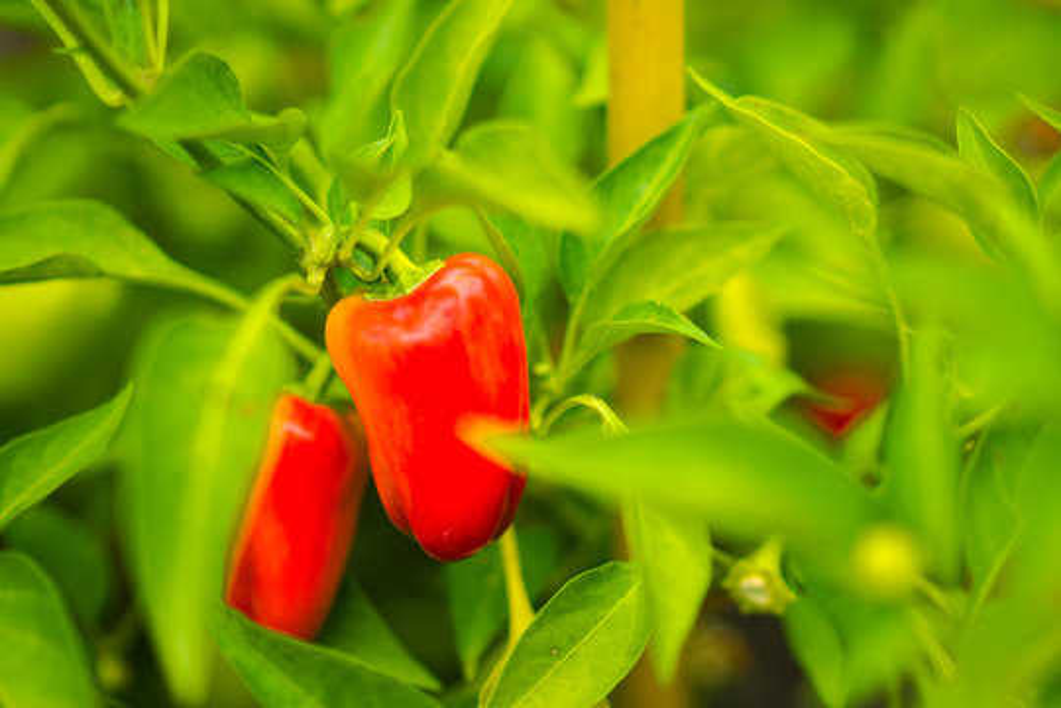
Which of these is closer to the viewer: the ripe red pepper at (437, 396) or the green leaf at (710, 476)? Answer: The green leaf is the nearer one.
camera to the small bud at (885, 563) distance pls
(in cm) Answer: Its depth is about 34 cm.
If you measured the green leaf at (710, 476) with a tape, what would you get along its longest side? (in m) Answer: About 0.08 m.
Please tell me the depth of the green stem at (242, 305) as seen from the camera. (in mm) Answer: Somewhere near 492 mm.
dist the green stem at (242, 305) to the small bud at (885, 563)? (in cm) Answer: roughly 22 cm
